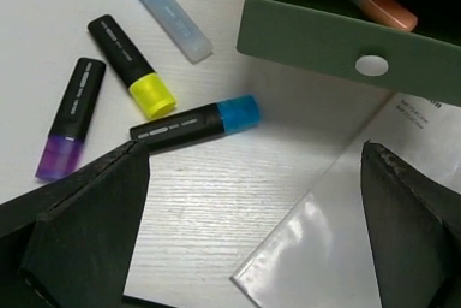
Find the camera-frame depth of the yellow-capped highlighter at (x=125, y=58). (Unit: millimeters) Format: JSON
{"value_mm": 395}

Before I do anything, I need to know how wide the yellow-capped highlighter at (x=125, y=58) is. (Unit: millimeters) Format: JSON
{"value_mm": 26}

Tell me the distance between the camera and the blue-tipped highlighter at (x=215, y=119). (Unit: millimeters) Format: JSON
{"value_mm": 384}

